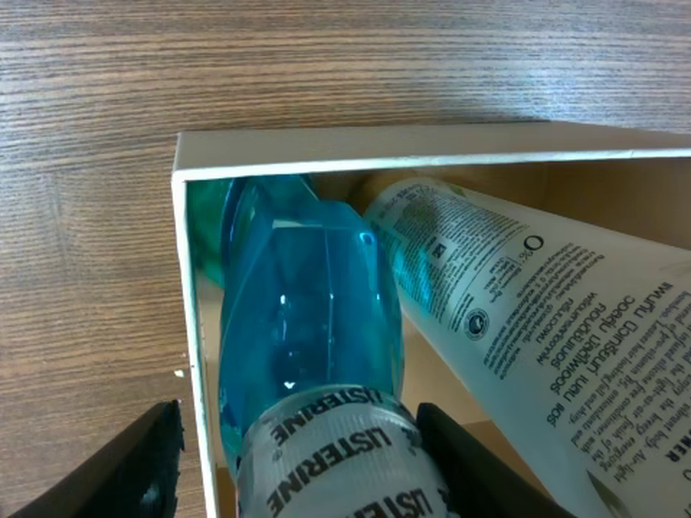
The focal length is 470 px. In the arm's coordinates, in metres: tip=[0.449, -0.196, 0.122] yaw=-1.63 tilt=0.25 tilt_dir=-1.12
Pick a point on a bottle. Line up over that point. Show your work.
Bottle: at (589, 324)
Spot straight below the gripper: (235, 241)
Offset right in the picture: about 0.064 m
Offset up in the picture: about 0.018 m (measured in the arm's xy plane; from this camera angle, the point appears below the landing spot)
Picture right, in the arm's axes = (cos(yaw), sin(yaw)) = (cos(-1.63), sin(-1.63)) = (-0.059, -0.998)
Picture up, in the arm's axes = (-sin(yaw), cos(yaw)) = (0.998, -0.059)
Move = offset right * picture right + offset up * picture up = 0.064 * (-0.059, -0.998) + 0.018 * (0.998, -0.059) = (0.014, -0.065) m
New position = tip + move = (0.449, -0.196) + (0.014, -0.065) = (0.463, -0.261) m
Length of the move = sqrt(0.014^2 + (-0.065)^2) = 0.066 m
Lined up before moving (within 0.02 m)? 0.066 >= 0.02, so no
